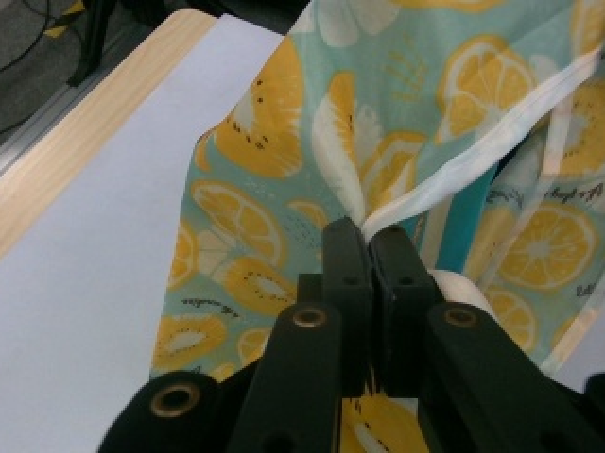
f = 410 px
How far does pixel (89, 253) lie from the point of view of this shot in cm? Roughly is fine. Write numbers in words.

Thirty-five centimetres.

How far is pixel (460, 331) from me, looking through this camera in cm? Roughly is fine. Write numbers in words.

Seven centimetres.

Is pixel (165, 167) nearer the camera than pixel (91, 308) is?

No.

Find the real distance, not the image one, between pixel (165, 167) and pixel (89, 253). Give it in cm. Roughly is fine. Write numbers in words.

Ten centimetres.

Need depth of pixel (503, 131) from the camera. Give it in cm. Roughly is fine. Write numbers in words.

Nine centimetres.

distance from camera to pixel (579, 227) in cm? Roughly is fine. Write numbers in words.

Sixteen centimetres.

